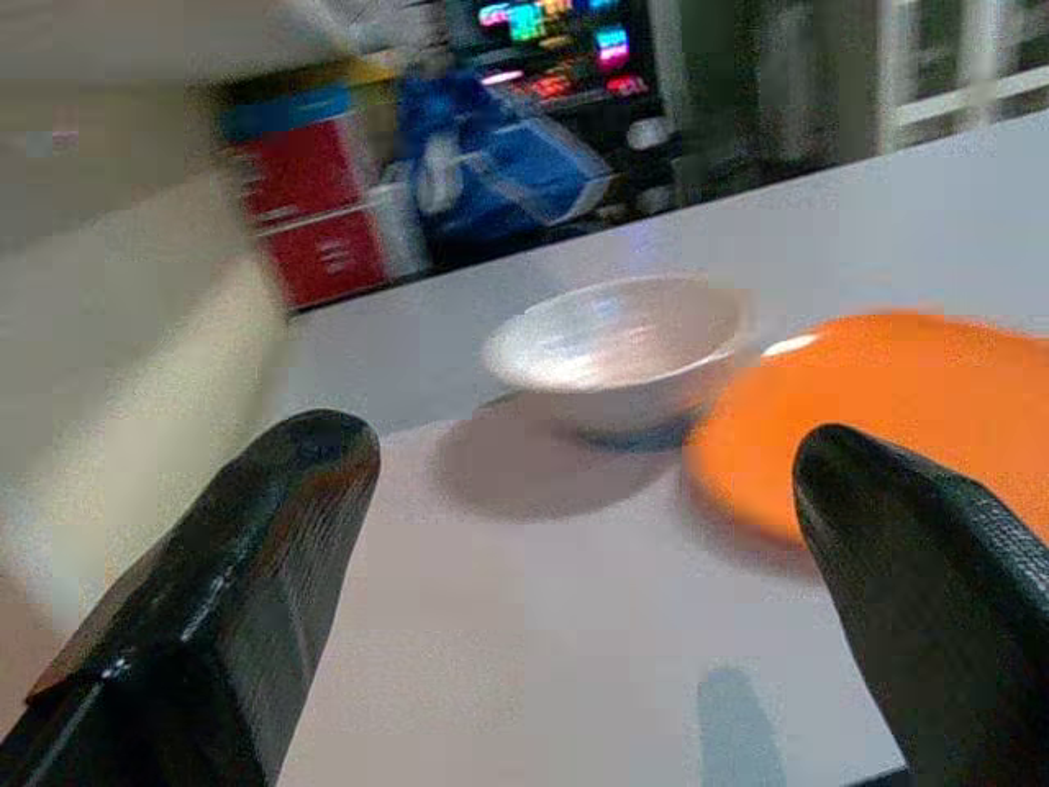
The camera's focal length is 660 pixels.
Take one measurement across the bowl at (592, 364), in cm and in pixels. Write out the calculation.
Real size ≈ 13.5 cm
Opposite edges: (507, 384), (747, 329)
Size in the image = √((747 - 507)² + (384 - 329)²) = 246 px
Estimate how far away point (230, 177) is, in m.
0.801
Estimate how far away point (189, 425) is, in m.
0.500
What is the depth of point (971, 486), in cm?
7.3
